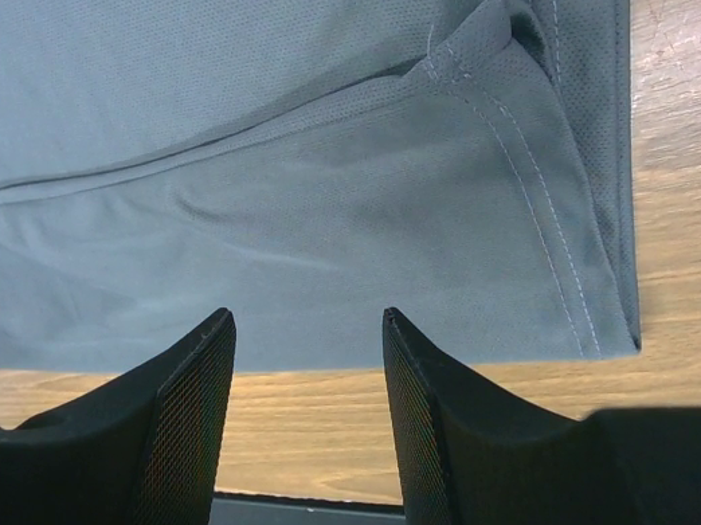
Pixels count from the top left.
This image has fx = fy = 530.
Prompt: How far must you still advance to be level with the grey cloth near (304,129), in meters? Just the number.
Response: 0.074

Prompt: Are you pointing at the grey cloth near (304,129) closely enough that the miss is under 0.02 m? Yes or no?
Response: yes

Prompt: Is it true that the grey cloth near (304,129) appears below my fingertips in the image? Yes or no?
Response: no

